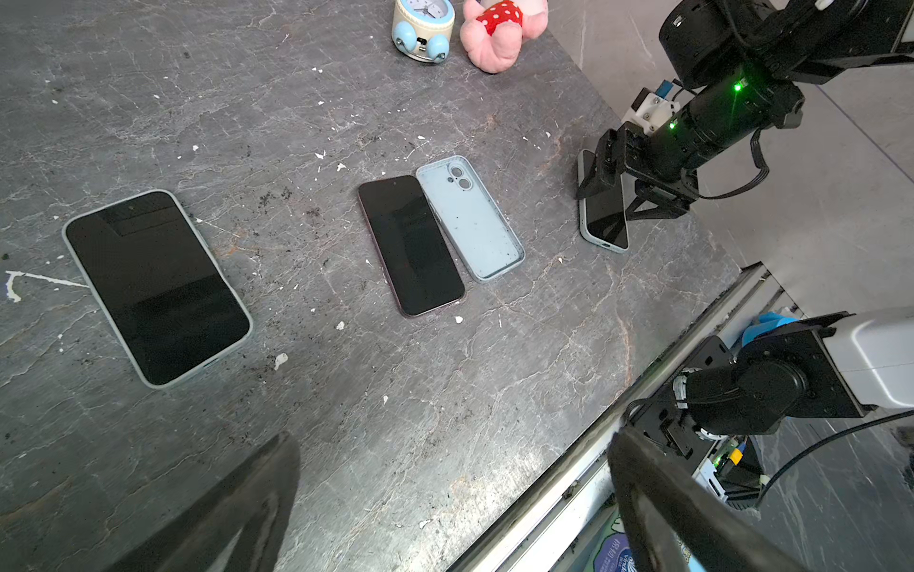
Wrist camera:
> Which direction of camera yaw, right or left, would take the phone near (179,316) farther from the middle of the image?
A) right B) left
A
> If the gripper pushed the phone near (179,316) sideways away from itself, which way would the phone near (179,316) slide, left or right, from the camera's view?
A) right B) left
B
